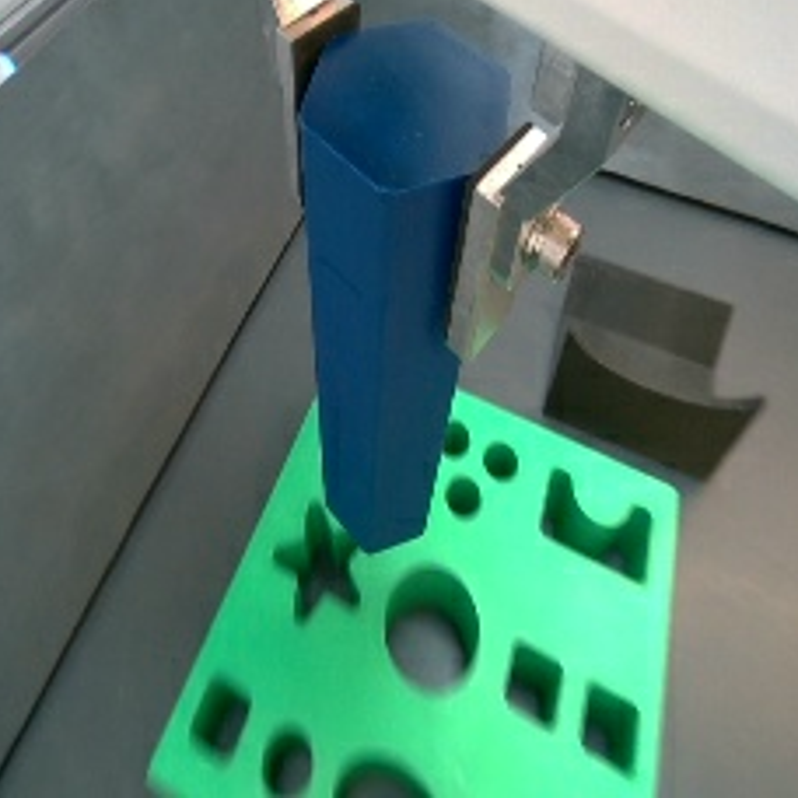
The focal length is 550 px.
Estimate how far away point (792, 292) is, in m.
0.473
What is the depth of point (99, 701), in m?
0.336
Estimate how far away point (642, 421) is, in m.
0.383
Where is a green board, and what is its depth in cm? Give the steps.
Position in the image: (540, 575)
Edge pixels: (229, 595), (670, 595)
Apparent size = 670 - 229 = 441 px
Actual size ≈ 25.0 cm
Depth = focal length * actual size / apparent size = 550 * 25.0 / 441 = 31.2 cm
